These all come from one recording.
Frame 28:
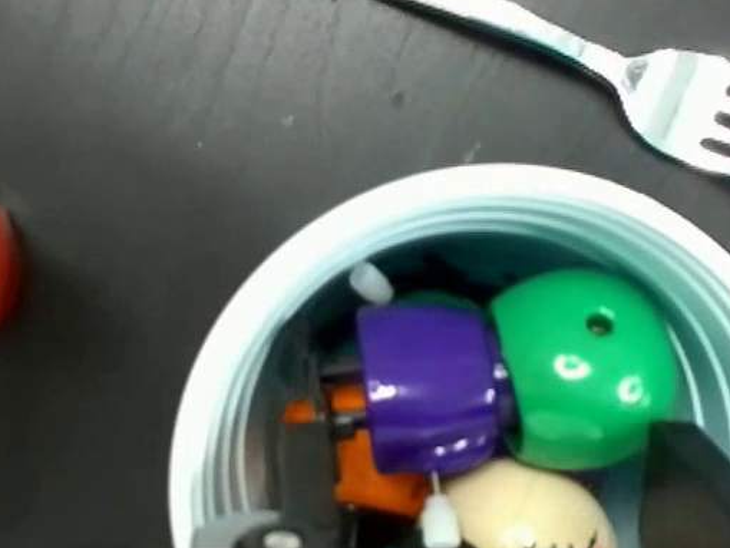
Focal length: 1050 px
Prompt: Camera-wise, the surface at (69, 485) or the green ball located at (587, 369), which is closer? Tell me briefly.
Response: The green ball located at (587, 369), it seems.

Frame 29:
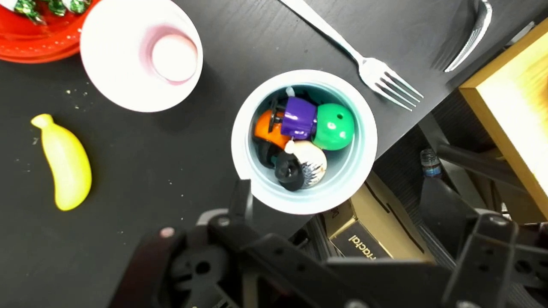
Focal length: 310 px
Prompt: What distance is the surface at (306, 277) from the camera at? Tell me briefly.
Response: Depth: 0.081 m.

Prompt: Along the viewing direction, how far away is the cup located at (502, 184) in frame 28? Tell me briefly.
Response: 0.160 m from the camera.

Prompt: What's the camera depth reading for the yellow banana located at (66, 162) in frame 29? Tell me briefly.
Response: It's roughly 0.296 m from the lens.

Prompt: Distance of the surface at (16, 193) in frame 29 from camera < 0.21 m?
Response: No.

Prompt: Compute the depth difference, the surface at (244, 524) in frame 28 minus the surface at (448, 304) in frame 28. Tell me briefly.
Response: Something like -0.042 m.

